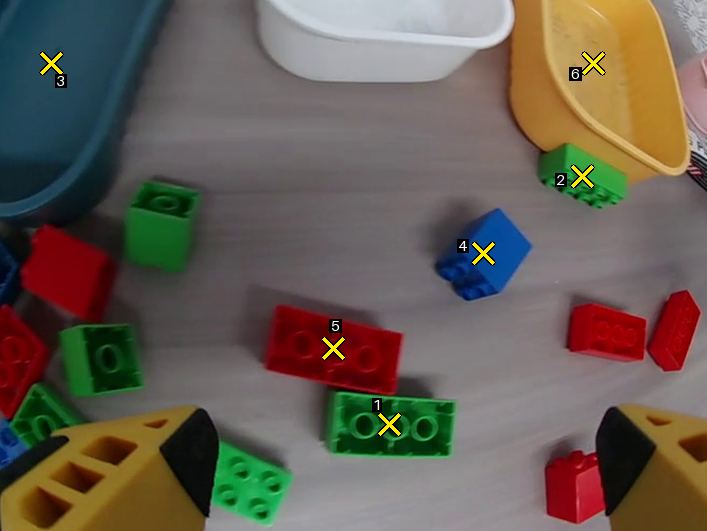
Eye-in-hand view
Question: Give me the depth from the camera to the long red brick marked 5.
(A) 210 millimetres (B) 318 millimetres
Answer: (A) 210 millimetres

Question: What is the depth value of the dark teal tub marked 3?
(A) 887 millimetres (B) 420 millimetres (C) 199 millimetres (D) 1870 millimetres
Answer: (C) 199 millimetres

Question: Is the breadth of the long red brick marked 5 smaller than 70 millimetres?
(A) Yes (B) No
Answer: (A) Yes

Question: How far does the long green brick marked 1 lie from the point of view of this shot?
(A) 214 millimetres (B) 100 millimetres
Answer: (A) 214 millimetres

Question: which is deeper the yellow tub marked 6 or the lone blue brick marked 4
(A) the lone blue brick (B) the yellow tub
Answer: (B) the yellow tub

